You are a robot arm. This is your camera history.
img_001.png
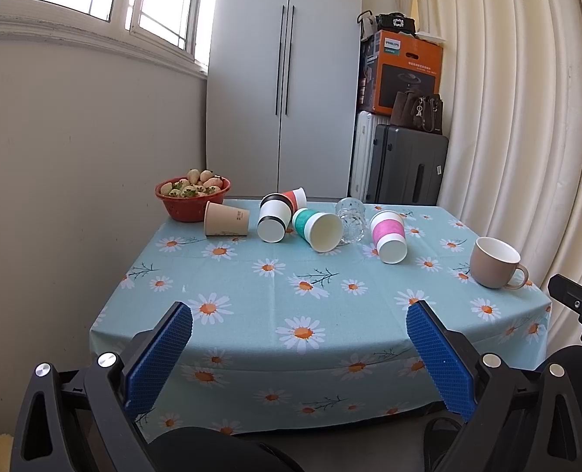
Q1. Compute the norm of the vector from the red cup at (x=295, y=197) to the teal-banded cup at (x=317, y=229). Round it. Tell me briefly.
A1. Around 14 centimeters, point to point.

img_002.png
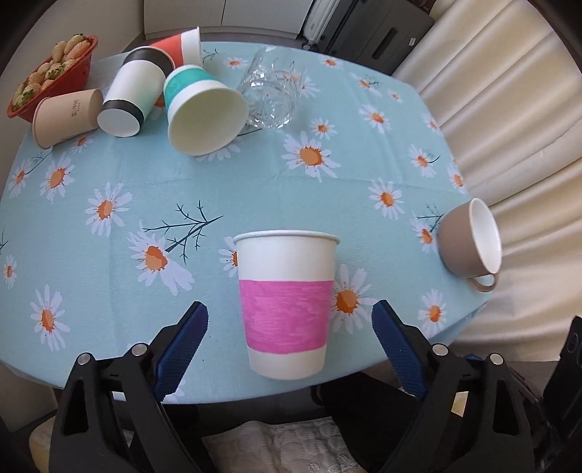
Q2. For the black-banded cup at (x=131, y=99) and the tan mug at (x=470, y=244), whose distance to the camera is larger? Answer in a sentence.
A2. The tan mug is further away.

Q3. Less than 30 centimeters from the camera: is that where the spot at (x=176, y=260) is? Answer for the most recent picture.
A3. yes

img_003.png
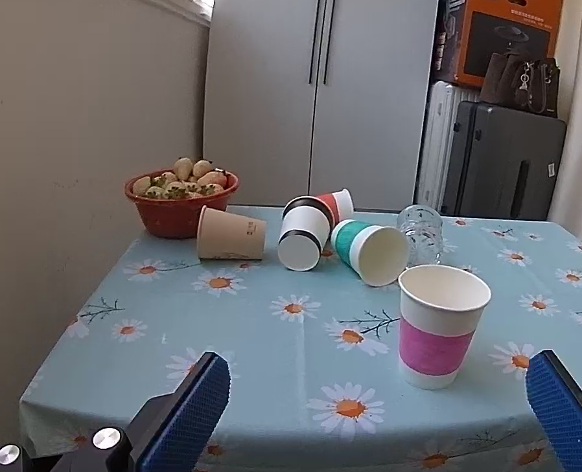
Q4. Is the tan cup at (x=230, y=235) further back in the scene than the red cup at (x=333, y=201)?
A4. no

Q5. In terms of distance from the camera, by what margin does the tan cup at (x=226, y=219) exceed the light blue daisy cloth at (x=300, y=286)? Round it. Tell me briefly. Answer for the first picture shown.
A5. Around 10 centimeters deeper.

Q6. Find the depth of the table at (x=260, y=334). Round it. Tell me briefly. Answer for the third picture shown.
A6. Depth: 39 centimeters.

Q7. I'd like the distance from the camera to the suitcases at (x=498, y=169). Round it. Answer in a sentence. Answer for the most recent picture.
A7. It's 128 centimeters away.

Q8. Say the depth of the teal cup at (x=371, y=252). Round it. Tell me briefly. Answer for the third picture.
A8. Roughly 46 centimeters.

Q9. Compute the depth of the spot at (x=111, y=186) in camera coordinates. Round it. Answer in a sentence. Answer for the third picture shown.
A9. I'd say 100 centimeters.

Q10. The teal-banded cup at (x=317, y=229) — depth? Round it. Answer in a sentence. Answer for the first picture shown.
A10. The teal-banded cup at (x=317, y=229) sits about 48 centimeters away.

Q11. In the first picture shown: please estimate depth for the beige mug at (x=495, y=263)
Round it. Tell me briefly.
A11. Somewhere near 36 centimeters.

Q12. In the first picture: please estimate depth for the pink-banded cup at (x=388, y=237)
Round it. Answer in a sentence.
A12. It's roughly 46 centimeters from the lens.

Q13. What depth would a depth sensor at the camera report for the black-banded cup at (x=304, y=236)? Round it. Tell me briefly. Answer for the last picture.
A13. 49 centimeters, roughly.

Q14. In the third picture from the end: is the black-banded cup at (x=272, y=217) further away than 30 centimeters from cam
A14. yes

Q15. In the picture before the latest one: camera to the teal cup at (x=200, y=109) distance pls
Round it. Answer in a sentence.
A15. It's 15 centimeters away.

